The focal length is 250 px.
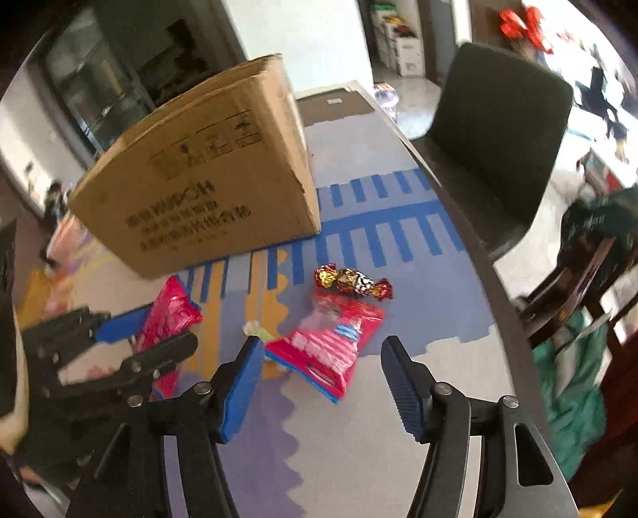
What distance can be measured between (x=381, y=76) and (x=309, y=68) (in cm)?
244.0

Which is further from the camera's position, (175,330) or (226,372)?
(175,330)

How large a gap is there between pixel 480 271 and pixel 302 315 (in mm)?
146

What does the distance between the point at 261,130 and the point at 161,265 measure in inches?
7.53

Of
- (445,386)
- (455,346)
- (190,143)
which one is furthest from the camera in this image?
(455,346)

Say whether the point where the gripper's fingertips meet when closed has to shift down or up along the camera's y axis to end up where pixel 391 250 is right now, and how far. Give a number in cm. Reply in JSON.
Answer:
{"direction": "up", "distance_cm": 5.7}

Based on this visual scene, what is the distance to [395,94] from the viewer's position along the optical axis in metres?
1.477

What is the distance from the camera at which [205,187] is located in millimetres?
154

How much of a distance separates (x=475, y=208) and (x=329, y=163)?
0.408m

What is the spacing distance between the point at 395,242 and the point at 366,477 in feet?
0.599

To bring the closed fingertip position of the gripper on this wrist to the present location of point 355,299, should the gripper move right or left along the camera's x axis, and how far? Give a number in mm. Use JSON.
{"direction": "right", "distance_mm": 22}

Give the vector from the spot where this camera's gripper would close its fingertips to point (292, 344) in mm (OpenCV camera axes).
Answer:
(-19, 6, 14)

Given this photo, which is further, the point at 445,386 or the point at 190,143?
the point at 190,143

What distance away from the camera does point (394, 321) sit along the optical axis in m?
0.168

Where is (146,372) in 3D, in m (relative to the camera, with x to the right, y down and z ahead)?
(-0.091, 0.051, 0.095)

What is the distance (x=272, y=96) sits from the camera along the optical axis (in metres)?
0.124

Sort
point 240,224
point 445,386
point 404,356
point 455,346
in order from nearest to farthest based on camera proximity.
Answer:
point 445,386
point 404,356
point 455,346
point 240,224

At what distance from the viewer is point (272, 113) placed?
4.83 inches

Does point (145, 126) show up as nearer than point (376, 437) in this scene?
No

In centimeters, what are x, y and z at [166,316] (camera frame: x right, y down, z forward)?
(-10.0, 2.7, 13.3)

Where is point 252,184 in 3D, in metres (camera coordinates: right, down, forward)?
(-0.049, -0.063, 0.159)

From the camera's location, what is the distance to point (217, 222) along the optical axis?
0.188m

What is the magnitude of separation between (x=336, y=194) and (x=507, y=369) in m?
0.224

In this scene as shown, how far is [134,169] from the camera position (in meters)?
0.125

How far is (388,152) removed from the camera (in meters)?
0.268

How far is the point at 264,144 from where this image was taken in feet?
0.438

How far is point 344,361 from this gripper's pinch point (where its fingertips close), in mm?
20
